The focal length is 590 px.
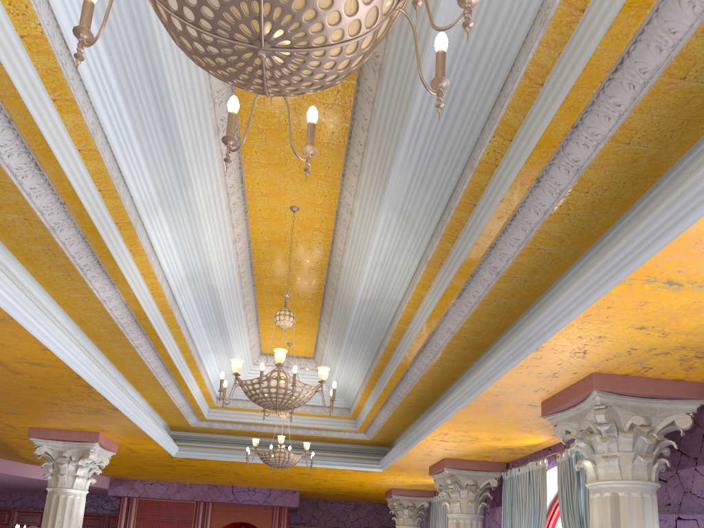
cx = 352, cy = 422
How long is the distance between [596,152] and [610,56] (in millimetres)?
546

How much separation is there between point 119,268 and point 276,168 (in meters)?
1.63

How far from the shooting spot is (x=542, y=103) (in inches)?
124

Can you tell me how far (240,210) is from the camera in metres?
5.81

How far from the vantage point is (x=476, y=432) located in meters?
7.63

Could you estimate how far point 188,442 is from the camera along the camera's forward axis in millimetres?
11565

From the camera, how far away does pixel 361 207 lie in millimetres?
5278

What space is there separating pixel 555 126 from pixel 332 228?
3339mm

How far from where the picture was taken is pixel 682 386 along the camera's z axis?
5.09m

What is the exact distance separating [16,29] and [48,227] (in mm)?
1523

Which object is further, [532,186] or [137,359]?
[137,359]

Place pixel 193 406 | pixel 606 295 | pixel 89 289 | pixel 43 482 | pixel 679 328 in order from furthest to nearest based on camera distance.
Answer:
pixel 43 482, pixel 193 406, pixel 89 289, pixel 679 328, pixel 606 295

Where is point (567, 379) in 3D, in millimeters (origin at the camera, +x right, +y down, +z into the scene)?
(1920, -384, 5244)

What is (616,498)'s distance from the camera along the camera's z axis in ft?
16.9

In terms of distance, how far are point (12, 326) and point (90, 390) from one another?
194 cm

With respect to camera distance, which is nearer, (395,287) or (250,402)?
(395,287)

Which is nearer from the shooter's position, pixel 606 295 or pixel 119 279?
pixel 606 295

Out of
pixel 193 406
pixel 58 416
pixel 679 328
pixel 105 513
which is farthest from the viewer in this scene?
pixel 105 513

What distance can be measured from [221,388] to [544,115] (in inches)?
130

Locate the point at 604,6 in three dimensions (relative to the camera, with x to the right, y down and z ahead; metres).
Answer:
(1.09, -1.80, 2.55)

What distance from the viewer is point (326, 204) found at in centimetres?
576

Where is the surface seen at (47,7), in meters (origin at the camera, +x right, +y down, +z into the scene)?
(-1.55, -2.11, 2.99)

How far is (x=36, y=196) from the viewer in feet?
12.9
